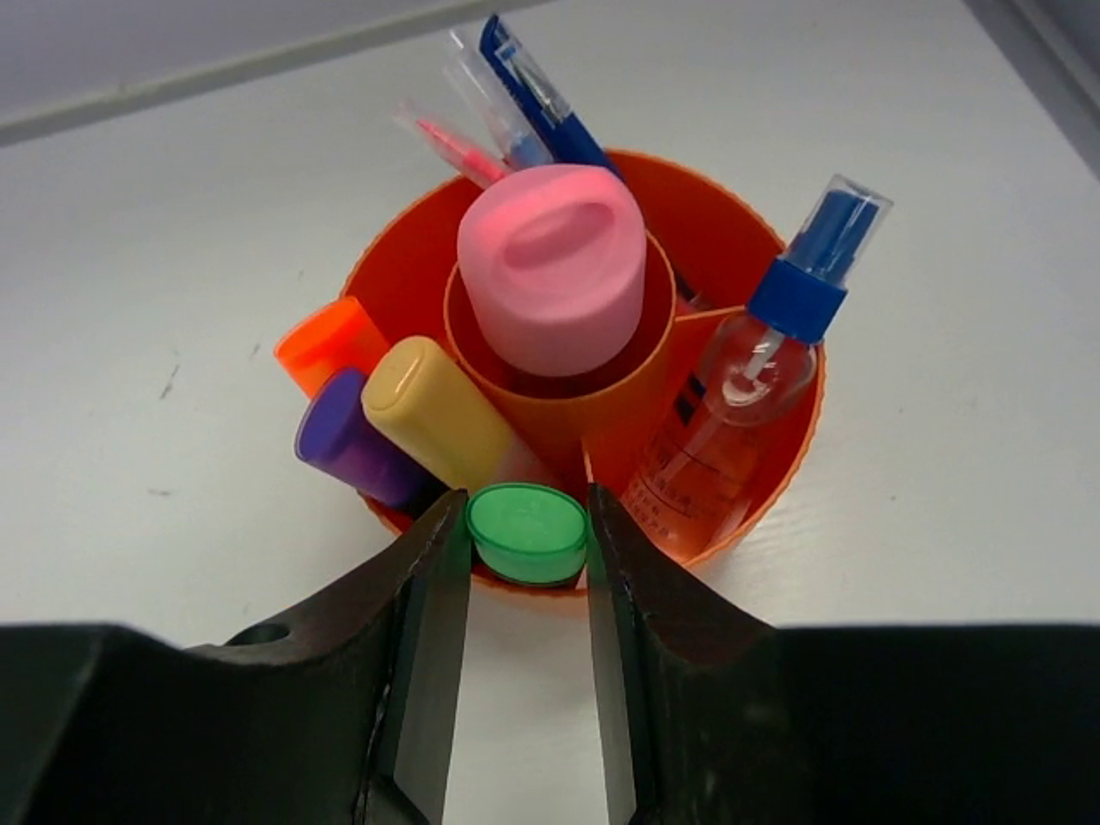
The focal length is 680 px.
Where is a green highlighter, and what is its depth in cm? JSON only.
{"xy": [528, 537], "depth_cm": 13.2}
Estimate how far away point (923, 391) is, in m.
0.29
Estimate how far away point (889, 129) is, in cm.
34.6
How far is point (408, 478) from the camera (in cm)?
17.5
